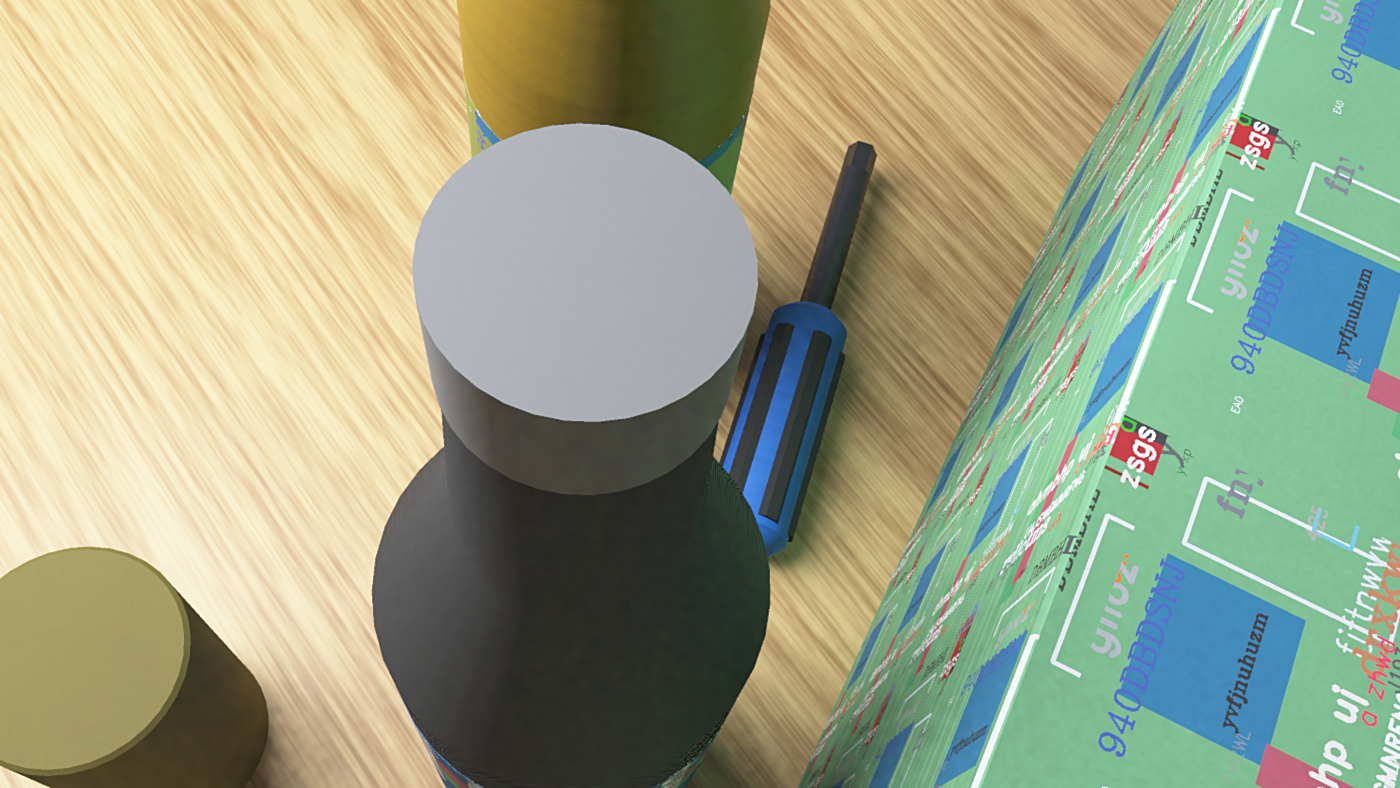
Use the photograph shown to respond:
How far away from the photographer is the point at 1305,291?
0.169 meters

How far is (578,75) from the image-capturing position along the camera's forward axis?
0.231 m

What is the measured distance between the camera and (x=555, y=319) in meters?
0.111

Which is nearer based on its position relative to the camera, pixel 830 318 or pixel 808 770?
pixel 808 770

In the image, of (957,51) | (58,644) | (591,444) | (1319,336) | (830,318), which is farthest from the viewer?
(957,51)

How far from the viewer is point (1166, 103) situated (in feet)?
0.858

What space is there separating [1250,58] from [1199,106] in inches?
1.05

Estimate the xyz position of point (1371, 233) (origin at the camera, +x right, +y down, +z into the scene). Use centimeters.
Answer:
(8.9, -2.1, 17.4)

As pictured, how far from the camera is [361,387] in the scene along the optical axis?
14.05 inches

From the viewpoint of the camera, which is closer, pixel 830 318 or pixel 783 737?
pixel 783 737

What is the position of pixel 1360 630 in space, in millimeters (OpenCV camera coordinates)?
(76, 27, 149)

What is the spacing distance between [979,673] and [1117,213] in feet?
0.400

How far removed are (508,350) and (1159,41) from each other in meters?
0.283

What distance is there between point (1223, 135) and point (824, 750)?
6.91 inches

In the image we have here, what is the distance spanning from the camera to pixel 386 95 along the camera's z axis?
0.399m

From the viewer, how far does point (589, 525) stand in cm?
13.1

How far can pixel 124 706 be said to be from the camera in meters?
0.242
